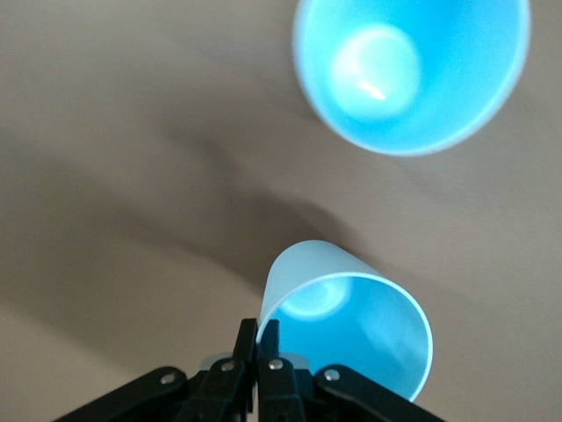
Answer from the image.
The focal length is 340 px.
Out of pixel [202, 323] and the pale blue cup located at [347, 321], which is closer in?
The pale blue cup located at [347, 321]
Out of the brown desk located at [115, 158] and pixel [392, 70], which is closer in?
Pixel [392, 70]
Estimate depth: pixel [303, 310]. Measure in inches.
9.2 inches
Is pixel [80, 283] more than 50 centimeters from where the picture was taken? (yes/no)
No
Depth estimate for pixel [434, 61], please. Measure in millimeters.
185 millimeters
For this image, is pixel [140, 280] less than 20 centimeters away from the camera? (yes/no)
No
